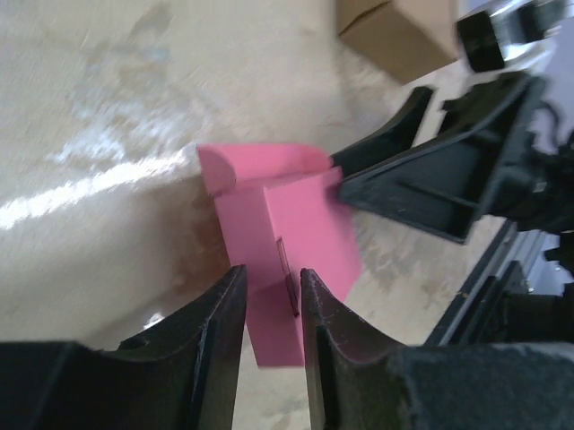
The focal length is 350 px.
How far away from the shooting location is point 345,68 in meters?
0.320

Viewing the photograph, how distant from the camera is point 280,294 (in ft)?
0.478

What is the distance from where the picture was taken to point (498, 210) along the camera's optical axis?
9.75 inches

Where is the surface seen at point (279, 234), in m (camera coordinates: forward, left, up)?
(0.146, 0.006, -0.007)

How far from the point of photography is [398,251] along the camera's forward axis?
1.113 feet

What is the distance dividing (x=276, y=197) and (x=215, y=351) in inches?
3.05

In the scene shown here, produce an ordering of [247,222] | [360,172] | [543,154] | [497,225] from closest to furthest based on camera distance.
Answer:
[247,222] < [360,172] < [543,154] < [497,225]

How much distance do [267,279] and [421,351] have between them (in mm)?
116

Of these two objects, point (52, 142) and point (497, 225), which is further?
point (497, 225)

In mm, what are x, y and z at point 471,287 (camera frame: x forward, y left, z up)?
(439, -225, -88)

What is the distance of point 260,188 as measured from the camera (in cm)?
14.1

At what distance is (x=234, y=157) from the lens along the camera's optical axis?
165 millimetres

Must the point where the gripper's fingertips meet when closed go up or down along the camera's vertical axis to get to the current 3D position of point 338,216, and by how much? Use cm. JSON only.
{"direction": "up", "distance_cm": 2.5}

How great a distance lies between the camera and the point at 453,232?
0.671 ft

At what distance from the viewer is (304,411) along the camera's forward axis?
0.242 m

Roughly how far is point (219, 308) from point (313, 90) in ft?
0.767

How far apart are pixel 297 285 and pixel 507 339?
0.409 metres

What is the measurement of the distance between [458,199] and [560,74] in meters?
0.519

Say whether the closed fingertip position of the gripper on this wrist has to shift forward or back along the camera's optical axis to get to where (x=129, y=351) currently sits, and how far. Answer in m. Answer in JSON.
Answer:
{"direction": "back", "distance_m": 0.083}

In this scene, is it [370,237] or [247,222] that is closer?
[247,222]

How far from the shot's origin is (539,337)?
1.338 feet

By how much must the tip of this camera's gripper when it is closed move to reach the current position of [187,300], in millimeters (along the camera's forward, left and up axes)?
(49, 51, -22)

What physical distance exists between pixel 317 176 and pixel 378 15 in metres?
0.174

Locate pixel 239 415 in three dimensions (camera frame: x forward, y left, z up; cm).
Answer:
(20.9, 3.2, -11.9)

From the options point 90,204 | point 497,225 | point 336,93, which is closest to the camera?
point 90,204

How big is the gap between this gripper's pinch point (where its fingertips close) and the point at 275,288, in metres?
0.005

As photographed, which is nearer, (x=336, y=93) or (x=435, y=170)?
(x=435, y=170)
